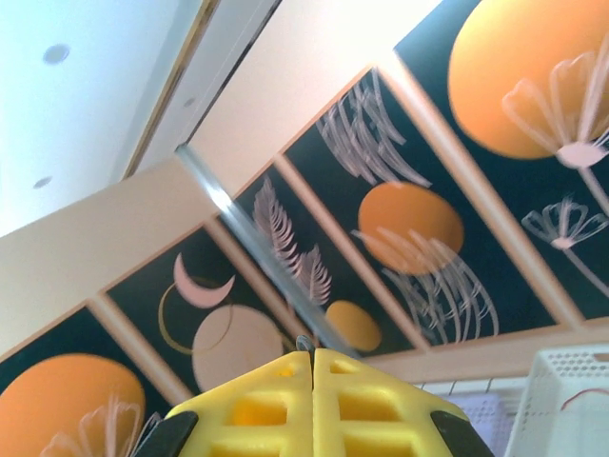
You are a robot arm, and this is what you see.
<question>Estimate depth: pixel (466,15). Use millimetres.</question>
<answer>551 millimetres.</answer>
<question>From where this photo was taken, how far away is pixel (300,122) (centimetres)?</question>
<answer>81.3 centimetres.</answer>
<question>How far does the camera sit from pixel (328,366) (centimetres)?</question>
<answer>8.1 centimetres.</answer>
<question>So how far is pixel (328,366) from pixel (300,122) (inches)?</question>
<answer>30.7 inches.</answer>
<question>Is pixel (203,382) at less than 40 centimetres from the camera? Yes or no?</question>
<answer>No.</answer>
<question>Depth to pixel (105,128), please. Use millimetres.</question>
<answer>2806 millimetres.</answer>
